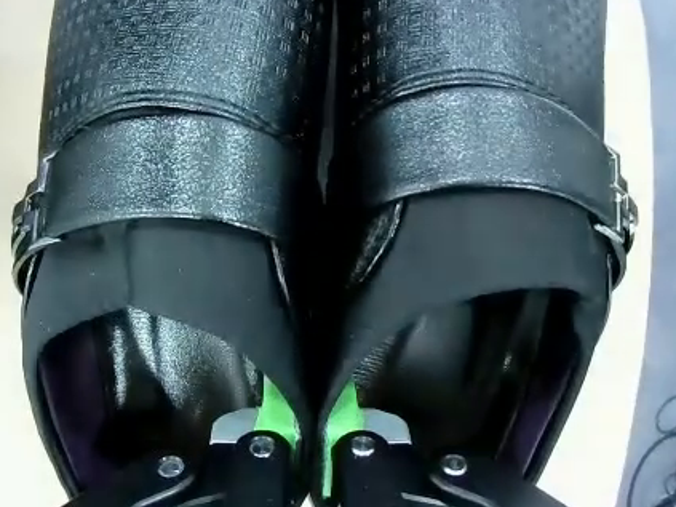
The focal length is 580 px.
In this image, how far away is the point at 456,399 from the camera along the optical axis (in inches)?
5.30

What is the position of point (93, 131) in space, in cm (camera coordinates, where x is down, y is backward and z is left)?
(-2.5, -11.3, 5.1)

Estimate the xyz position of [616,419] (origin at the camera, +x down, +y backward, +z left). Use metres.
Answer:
(0.119, -0.370, -0.199)

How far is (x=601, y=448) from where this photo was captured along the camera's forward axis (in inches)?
14.60

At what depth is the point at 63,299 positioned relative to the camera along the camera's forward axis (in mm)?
102

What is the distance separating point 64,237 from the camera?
10.7 centimetres

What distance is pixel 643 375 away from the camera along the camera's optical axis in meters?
1.327

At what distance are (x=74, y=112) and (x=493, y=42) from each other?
9.6 cm

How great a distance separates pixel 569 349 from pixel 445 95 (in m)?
0.061

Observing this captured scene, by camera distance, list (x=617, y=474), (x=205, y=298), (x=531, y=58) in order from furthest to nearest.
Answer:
(x=617, y=474) > (x=531, y=58) > (x=205, y=298)

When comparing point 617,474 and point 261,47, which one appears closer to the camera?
point 261,47

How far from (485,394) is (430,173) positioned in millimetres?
57

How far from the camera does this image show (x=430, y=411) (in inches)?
5.35

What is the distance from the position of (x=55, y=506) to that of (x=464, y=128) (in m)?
0.367

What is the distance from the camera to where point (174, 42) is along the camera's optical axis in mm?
120

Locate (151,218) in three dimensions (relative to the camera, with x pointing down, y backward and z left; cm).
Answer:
(-0.6, -10.6, 3.5)

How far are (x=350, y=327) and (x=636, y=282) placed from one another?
1.056ft

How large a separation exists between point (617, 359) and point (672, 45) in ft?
4.123

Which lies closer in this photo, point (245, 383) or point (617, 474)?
point (245, 383)

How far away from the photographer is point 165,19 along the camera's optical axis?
121 millimetres

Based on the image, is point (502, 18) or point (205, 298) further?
point (502, 18)

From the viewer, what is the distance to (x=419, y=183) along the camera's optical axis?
0.111 m

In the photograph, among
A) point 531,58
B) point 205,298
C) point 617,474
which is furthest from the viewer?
point 617,474
